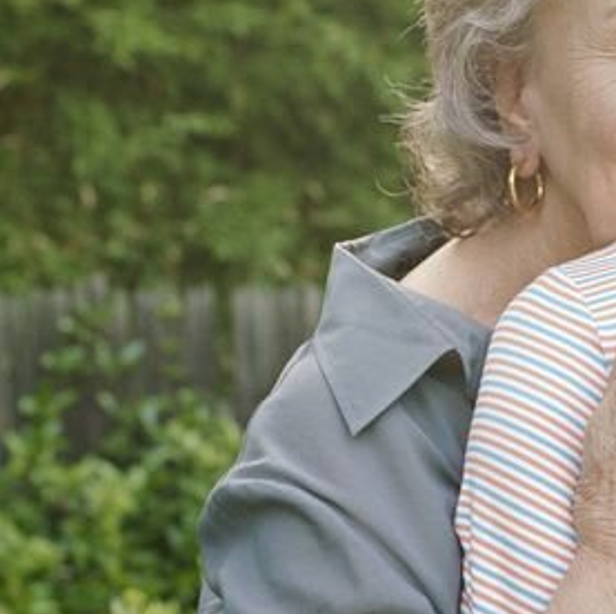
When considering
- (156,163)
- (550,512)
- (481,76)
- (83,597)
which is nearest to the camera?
(550,512)

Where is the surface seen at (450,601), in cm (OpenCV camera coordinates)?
(11, 24, 144)

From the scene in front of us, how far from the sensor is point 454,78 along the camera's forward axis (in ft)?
5.99

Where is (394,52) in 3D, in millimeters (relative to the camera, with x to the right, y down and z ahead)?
(330, -962, 6925)

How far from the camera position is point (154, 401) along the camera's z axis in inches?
242

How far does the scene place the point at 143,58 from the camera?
678 cm

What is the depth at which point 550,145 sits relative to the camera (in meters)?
1.75

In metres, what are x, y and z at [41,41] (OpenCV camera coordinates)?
(-0.96, -0.96, 6.68)

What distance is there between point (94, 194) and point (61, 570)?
61.2 inches

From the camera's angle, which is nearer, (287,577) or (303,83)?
(287,577)

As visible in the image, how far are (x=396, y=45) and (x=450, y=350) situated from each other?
18.0ft

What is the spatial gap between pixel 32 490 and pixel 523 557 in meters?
4.71

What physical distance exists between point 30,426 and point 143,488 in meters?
0.46

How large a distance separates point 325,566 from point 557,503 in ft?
0.64

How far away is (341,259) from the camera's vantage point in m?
1.76

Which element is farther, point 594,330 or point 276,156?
point 276,156

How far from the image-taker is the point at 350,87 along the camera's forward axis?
22.7 ft

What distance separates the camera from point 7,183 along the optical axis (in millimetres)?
6549

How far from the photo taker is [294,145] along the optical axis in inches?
276

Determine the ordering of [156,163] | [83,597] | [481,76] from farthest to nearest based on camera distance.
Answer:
1. [156,163]
2. [83,597]
3. [481,76]

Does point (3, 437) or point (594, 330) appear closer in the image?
point (594, 330)

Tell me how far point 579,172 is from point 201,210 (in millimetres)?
5038

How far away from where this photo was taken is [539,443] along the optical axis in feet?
4.58
